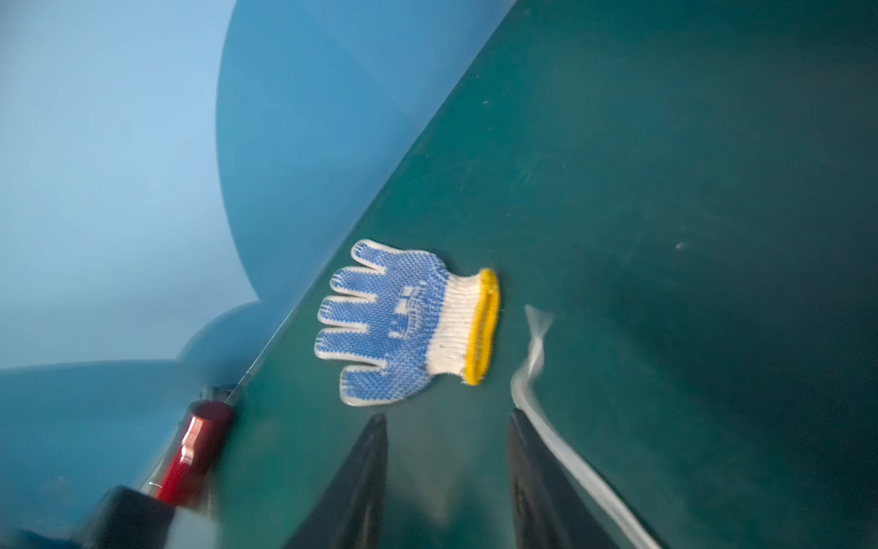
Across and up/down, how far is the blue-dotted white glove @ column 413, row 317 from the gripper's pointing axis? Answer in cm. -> left by 2.2 centimeters, down by 7.4 centimeters
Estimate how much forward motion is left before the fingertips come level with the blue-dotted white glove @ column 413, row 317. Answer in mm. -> 145 millimeters
